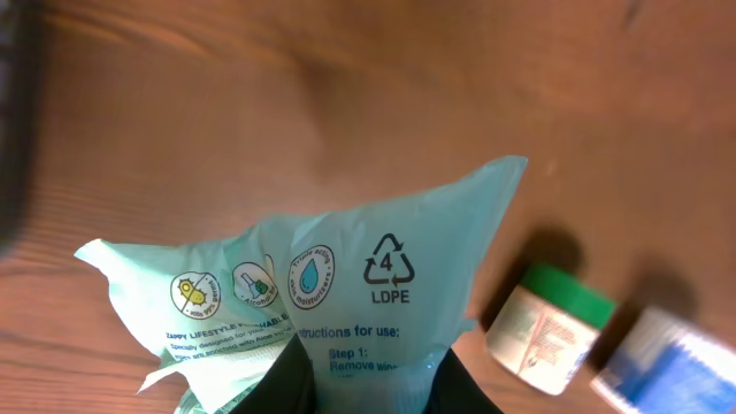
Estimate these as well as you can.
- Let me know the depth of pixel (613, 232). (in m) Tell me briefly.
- Pixel (613, 232) is at a depth of 0.318 m.
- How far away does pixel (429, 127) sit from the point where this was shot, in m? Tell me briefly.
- From the lens, pixel (429, 127) is about 0.296 m away.
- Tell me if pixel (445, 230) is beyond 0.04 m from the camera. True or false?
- true
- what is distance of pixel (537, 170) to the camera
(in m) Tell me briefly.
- Seen from the camera, pixel (537, 170) lies at a depth of 0.307 m.
